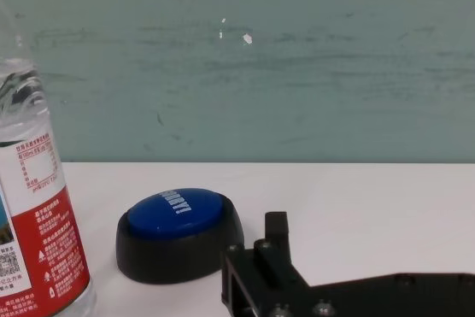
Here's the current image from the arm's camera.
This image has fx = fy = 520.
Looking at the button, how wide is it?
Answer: For the button, the width is 8.3 centimeters.
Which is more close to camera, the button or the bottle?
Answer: The button and the bottle differ in depth, and the closer of them is the bottle.
